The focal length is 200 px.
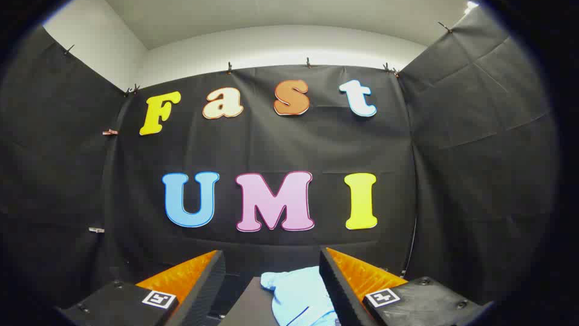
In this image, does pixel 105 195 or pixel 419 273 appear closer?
pixel 419 273

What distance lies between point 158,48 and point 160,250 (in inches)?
106.61

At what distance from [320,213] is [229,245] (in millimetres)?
438

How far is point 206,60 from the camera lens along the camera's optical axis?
5.357 ft

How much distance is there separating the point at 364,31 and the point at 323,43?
849 millimetres

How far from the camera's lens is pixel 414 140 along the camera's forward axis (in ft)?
3.165

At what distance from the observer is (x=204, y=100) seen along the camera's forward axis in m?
1.029

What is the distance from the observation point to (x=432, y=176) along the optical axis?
805mm

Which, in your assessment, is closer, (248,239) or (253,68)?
(248,239)

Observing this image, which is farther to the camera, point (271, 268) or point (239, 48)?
point (239, 48)

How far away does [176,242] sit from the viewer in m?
0.777

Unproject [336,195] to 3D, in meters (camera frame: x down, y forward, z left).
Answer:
(0.167, 0.865, -0.211)

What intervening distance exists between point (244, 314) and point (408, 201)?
91.4 centimetres

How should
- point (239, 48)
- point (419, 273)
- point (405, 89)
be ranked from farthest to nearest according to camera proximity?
point (239, 48)
point (405, 89)
point (419, 273)

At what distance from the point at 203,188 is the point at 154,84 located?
3.549 feet

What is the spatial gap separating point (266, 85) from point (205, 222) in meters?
0.901

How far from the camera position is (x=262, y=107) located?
1011 mm

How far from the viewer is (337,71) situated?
111.2 centimetres

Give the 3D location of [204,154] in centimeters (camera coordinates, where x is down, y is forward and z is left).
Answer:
(-5.1, 92.2, 41.9)

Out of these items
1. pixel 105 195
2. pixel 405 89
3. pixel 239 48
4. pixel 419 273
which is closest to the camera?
pixel 419 273

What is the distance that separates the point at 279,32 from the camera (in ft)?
5.979

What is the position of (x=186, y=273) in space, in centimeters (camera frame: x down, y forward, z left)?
(8.0, 9.3, 6.4)

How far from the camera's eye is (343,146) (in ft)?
3.097
